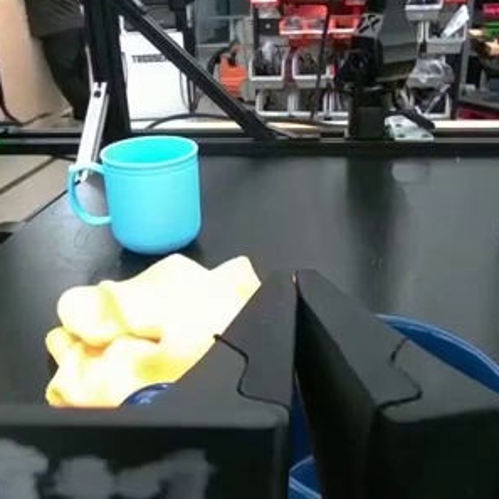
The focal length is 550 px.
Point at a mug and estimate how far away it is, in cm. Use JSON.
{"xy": [147, 168], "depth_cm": 46.1}
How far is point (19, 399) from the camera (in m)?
0.341
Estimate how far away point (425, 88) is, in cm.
244.3
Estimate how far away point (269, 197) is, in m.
0.628
